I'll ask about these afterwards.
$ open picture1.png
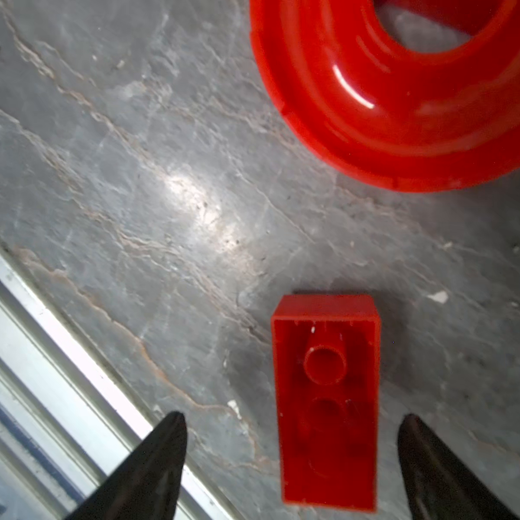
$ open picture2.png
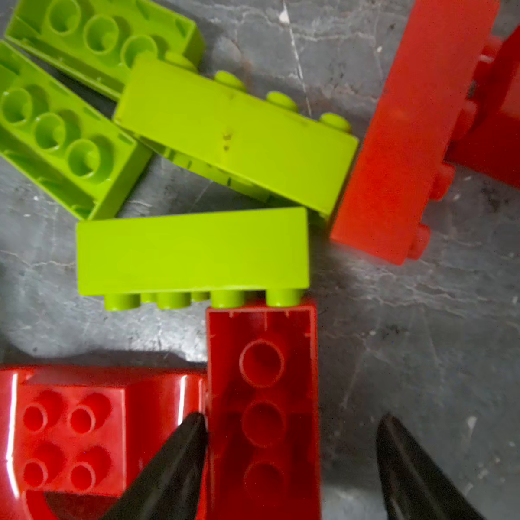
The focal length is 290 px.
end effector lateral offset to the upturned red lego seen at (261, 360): left by 1cm
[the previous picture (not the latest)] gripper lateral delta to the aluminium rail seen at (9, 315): left by 13cm
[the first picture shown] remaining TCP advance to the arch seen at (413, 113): 3cm
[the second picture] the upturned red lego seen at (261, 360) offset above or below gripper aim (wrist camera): up by 2cm
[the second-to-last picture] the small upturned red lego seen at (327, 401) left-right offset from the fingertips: right by 1cm
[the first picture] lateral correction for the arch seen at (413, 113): right
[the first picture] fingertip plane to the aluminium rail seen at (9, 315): 5cm
